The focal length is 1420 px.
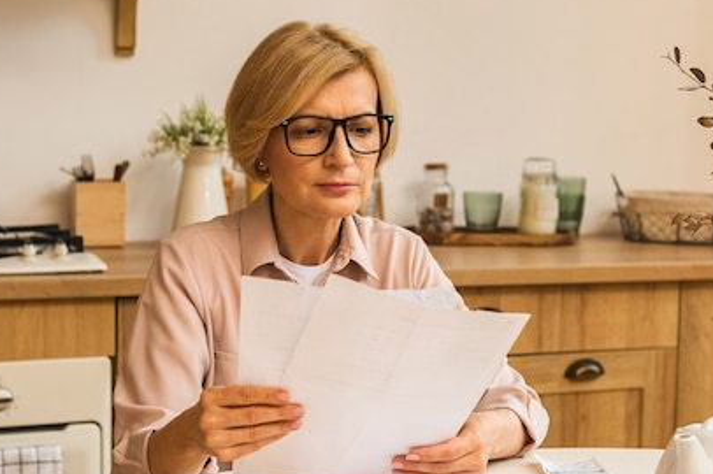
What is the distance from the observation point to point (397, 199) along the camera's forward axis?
3405mm

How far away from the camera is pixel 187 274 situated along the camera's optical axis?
188cm

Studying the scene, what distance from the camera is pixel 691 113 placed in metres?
3.64

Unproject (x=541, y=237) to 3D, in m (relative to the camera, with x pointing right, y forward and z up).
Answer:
(0.43, 3.28, 0.00)

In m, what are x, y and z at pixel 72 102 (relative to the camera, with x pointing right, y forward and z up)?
(-0.62, 3.13, 0.29)

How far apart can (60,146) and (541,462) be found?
1.70 metres

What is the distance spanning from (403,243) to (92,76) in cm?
133

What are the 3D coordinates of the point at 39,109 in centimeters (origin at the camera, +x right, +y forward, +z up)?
(-69, 310, 28)

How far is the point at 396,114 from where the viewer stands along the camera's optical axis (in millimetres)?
1983

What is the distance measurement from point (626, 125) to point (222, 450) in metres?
2.30

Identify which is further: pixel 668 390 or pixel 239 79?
pixel 668 390

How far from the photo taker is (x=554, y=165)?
341cm

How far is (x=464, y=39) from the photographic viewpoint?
343 centimetres

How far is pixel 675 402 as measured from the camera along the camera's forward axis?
121 inches

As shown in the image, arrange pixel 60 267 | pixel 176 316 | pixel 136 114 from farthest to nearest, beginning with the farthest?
pixel 136 114, pixel 60 267, pixel 176 316

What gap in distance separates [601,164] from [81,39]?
132 centimetres

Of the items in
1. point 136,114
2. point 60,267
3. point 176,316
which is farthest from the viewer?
point 136,114

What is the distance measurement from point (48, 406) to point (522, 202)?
4.26 ft

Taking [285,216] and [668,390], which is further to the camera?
[668,390]

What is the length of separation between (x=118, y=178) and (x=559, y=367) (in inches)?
40.6

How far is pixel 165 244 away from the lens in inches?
75.5

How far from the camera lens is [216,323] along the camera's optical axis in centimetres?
190
